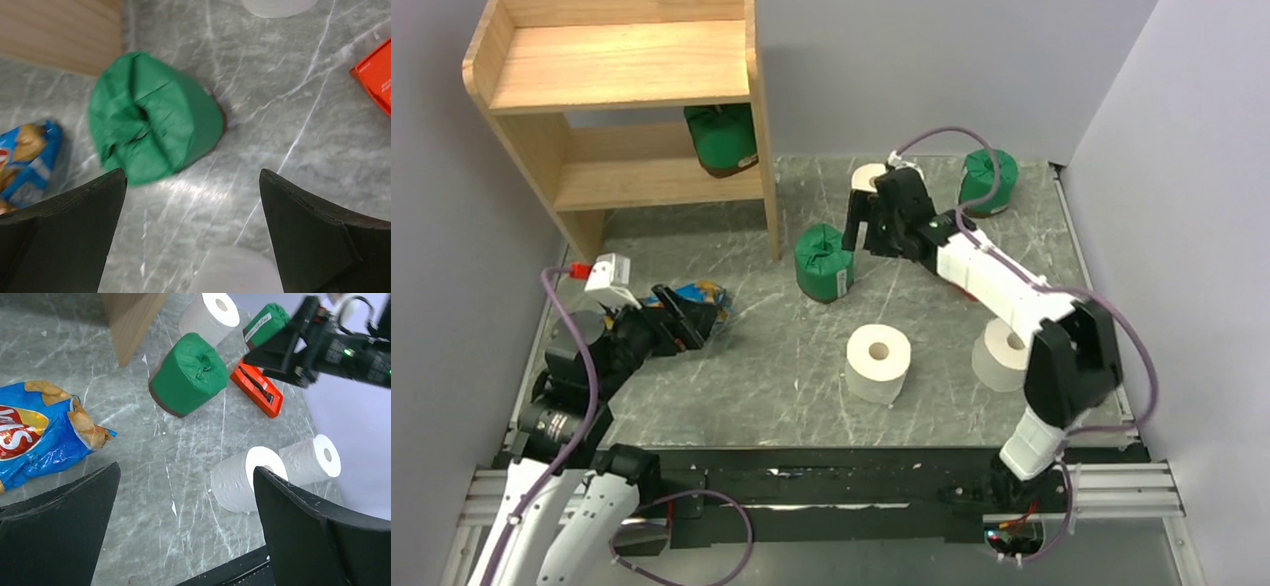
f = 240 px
What advance is still needed to bring the fingertips level with the flat orange-red tray at column 375, row 73 in cm?
12.7
What lateral correction lines the TCP up with the flat orange-red tray at column 375, row 73 in cm?
right: 17.9
